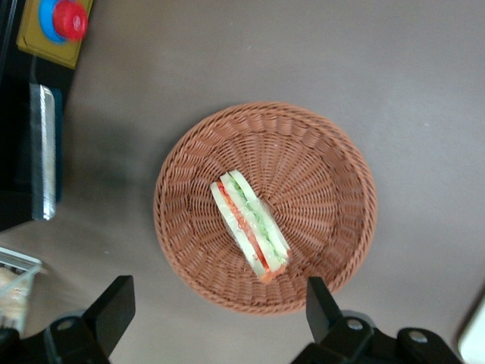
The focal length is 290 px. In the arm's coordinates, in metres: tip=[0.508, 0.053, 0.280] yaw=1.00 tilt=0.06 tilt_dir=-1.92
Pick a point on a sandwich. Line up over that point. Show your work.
Sandwich: pixel (250, 224)
Where the gripper would land: (244, 196)
Gap right in the image ≈ 0.008 m
Gap up in the image ≈ -0.029 m
Image right, in the arm's axes = (cos(yaw), sin(yaw)) = (cos(1.00), sin(1.00)) = (0.540, 0.841)
Image up, in the arm's axes = (-sin(yaw), cos(yaw)) = (-0.841, 0.540)
Move = gap right × image right + gap up × image up = 0.008 × (0.540, 0.841) + (-0.029) × (-0.841, 0.540) = (0.029, -0.009) m
Target = tip + move = (0.508, 0.053) + (0.029, -0.009) = (0.537, 0.044) m
Distance to move = √(0.029² + (-0.009)²) = 0.030 m
Lined up before the move (within 0.02 m)? 0.030 ≥ 0.02, so no
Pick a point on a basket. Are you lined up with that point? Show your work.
Basket: pixel (333, 159)
Where the gripper would land: (244, 196)
Gap right in the image ≈ 0.118 m
Gap up in the image ≈ 0.044 m
Image right, in the arm's axes = (cos(yaw), sin(yaw)) = (cos(1.00), sin(1.00)) = (0.540, 0.841)
Image up, in the arm's axes = (-sin(yaw), cos(yaw)) = (-0.841, 0.540)
Move = gap right × image right + gap up × image up = 0.118 × (0.540, 0.841) + 0.044 × (-0.841, 0.540) = (0.027, 0.123) m
Target = tip + move = (0.508, 0.053) + (0.027, 0.123) = (0.535, 0.176) m
Distance to move = √(0.027² + 0.123²) = 0.126 m
Lined up (within 0.02 m)? 0.126 ≥ 0.02, so no
